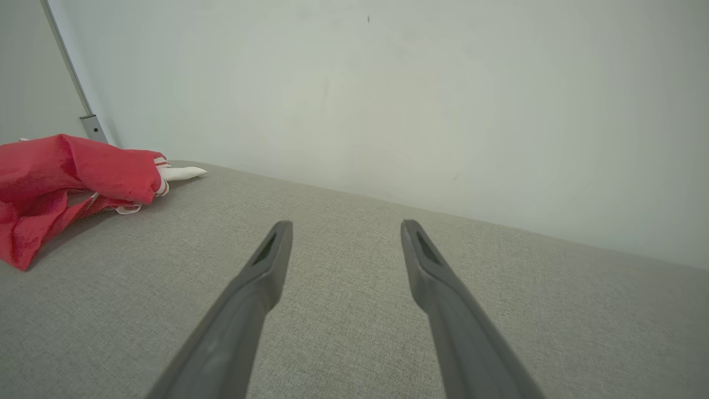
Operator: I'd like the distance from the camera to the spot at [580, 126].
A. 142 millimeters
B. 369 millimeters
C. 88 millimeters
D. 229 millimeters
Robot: B
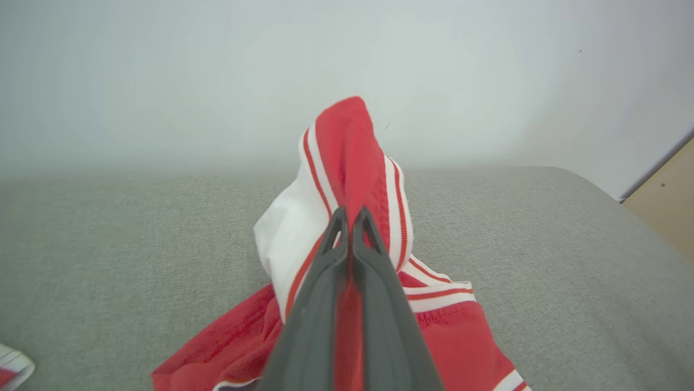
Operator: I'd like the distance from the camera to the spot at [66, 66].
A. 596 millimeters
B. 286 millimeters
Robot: B
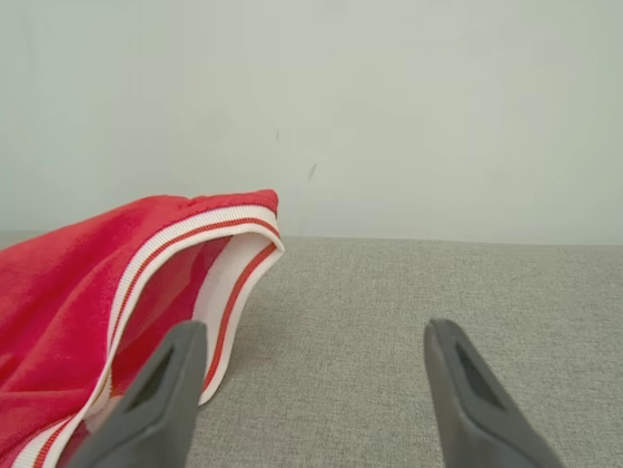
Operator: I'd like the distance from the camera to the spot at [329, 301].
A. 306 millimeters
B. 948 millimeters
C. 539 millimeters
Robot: A
